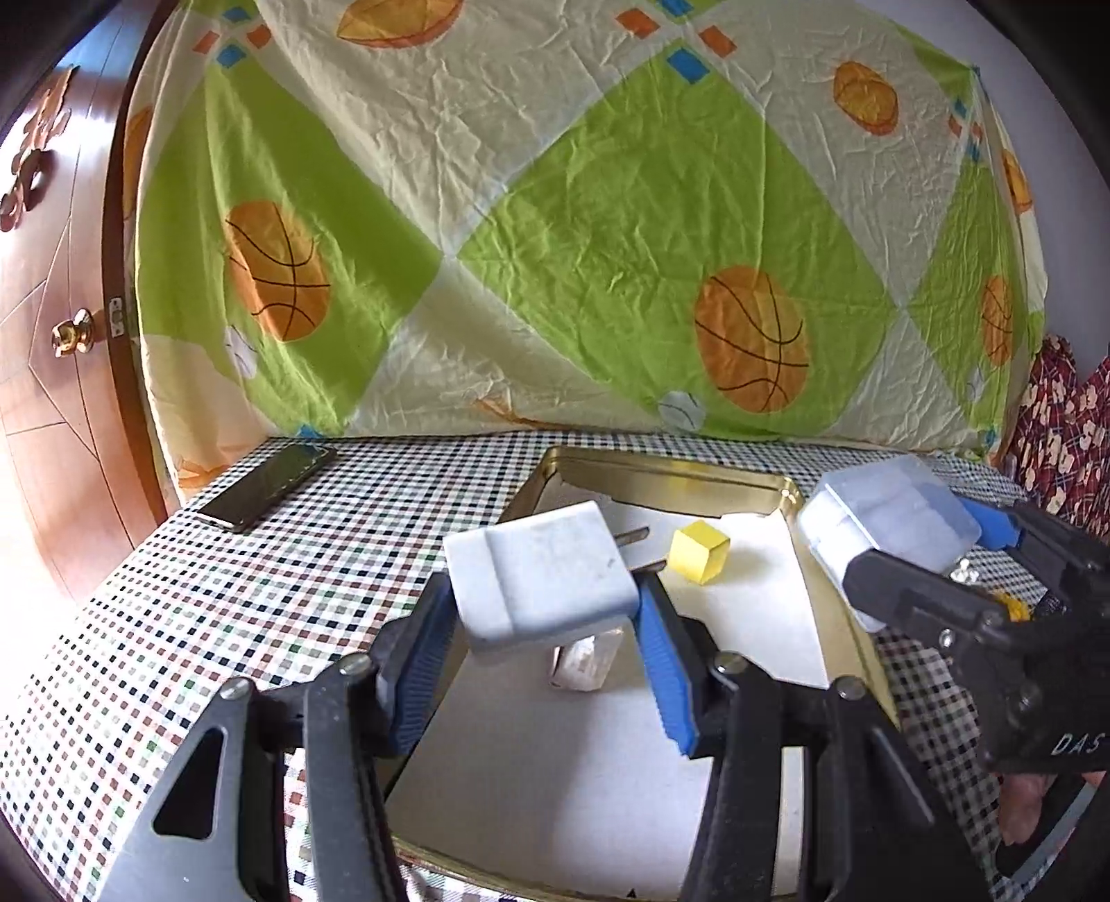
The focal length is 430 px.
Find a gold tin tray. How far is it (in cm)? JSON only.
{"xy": [664, 483], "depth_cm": 32.1}
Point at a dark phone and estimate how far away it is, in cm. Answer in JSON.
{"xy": [236, 508], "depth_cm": 30.7}
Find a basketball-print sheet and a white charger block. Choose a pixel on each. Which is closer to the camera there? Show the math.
Basketball-print sheet: pixel (399, 217), depth ≈ 34.7 cm
White charger block: pixel (549, 577), depth ≈ 10.9 cm
Compare the depths: 10.9 < 34.7
Answer: white charger block
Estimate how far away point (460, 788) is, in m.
0.131
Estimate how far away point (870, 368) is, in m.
0.408
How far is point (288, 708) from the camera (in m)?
0.065
